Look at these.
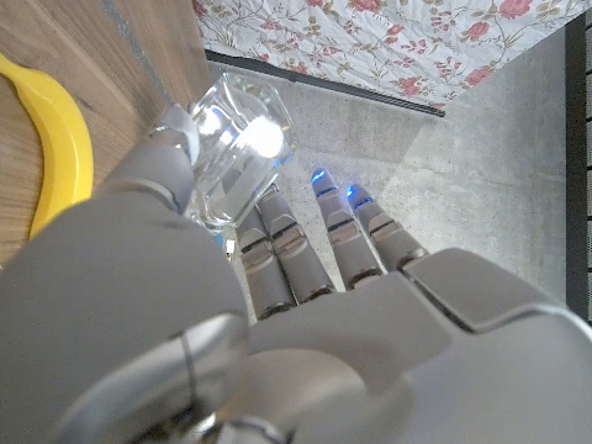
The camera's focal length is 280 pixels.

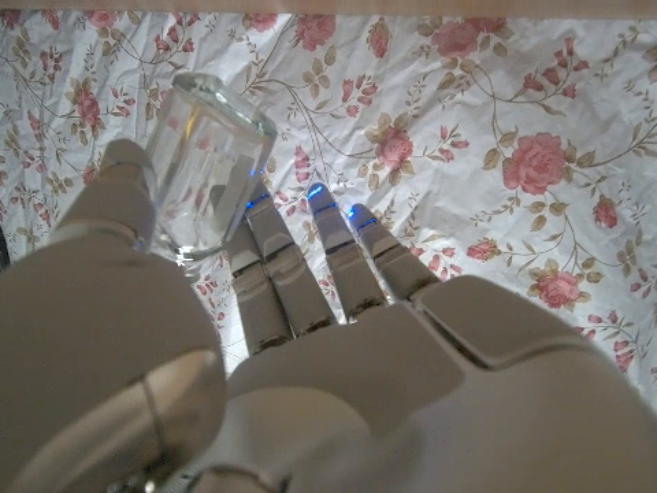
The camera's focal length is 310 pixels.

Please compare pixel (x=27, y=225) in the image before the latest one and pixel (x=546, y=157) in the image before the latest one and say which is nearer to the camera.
pixel (x=27, y=225) in the image before the latest one
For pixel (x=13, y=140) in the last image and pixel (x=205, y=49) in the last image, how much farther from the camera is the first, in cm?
10.3 cm
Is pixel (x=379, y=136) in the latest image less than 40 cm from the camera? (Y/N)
N
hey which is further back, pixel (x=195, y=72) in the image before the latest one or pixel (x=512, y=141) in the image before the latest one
pixel (x=512, y=141) in the image before the latest one
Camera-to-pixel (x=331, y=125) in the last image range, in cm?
49.1 cm
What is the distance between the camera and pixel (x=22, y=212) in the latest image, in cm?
65.4 cm
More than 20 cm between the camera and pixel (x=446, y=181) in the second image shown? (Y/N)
Y
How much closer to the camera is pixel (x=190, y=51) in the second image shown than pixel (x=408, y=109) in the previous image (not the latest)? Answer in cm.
51.4 cm
